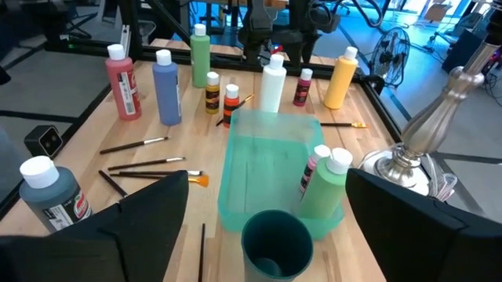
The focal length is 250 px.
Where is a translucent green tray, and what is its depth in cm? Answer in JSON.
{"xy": [274, 139], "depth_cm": 58.0}
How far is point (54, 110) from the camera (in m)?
1.905
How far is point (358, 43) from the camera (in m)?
3.557
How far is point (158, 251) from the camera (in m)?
0.078
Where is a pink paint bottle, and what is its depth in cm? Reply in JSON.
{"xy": [321, 150], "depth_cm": 41.7}
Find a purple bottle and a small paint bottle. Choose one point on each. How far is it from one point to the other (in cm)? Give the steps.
Purple bottle: pixel (165, 69), depth ≈ 48.8 cm
Small paint bottle: pixel (306, 77), depth ≈ 64.1 cm
Gap across the image ≈ 30.8 cm
Depth gap = 64.1 - 48.8 = 15.3 cm
Total distance = √(gap across the image² + depth gap²) = √(30.8² + 15.3²) = 34.4 cm
